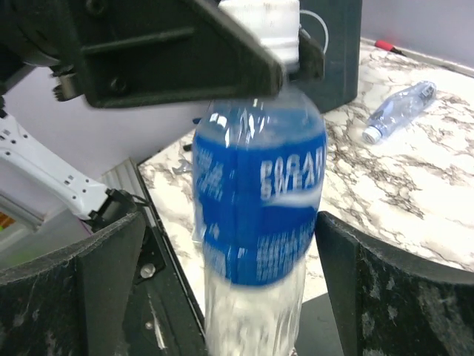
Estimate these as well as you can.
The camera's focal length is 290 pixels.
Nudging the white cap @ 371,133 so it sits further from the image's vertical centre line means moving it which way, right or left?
right
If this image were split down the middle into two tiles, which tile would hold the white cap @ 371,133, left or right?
right
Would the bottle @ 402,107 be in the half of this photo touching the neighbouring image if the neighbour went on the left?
no
